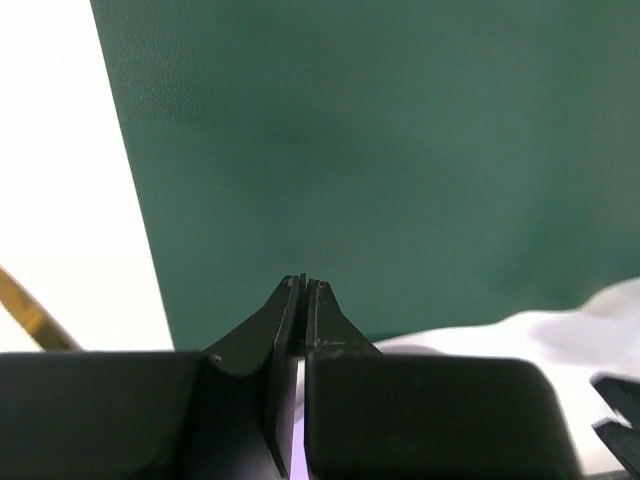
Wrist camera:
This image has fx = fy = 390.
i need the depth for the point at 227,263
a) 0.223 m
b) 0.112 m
a) 0.223 m
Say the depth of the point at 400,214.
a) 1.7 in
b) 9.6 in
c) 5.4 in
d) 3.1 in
b) 9.6 in
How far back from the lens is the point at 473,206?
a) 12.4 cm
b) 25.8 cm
b) 25.8 cm
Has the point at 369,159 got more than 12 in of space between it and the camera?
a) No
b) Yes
a) No
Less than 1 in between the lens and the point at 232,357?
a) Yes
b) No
b) No
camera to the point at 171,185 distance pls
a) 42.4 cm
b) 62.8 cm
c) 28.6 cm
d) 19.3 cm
d) 19.3 cm
